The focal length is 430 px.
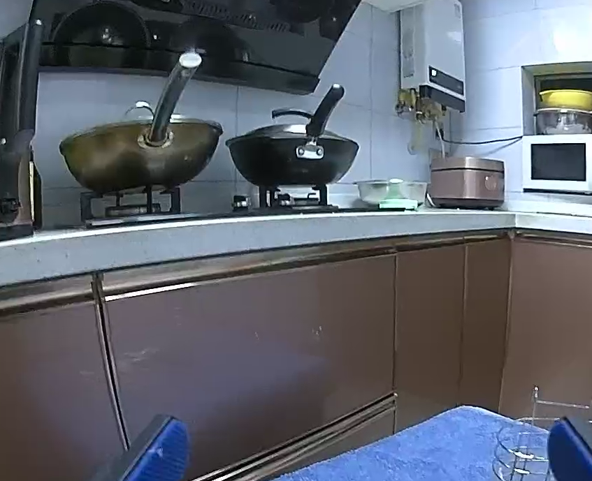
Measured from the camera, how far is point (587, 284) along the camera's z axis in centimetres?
102.2

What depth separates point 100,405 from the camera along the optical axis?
477 mm

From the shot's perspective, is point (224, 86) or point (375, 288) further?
point (224, 86)

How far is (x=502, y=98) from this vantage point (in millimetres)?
1718

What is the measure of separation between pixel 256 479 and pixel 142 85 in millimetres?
969

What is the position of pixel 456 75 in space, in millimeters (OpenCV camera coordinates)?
(676, -749, 1706)

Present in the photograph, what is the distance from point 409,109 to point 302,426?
141.3cm

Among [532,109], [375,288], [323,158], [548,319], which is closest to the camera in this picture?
[375,288]

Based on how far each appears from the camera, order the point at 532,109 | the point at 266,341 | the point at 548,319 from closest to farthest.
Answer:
the point at 266,341, the point at 548,319, the point at 532,109

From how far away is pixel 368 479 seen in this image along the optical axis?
0.504 meters

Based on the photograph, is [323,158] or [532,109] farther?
[532,109]

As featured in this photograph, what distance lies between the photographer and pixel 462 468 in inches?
19.87

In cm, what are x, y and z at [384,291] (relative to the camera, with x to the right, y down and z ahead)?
(17.3, 9.9, 82.1)

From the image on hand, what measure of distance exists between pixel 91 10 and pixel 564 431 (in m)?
1.113

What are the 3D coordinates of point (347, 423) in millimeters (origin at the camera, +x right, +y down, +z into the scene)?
(92, 349, 763)

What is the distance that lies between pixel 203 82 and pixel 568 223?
44.42 inches

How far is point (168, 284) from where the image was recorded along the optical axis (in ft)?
1.766

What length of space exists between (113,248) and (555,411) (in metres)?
1.310

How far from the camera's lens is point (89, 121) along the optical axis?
0.972 metres

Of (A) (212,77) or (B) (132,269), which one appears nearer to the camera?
(B) (132,269)

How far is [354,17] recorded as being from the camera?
4.948ft

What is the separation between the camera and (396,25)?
1648mm

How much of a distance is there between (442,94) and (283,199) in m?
1.019
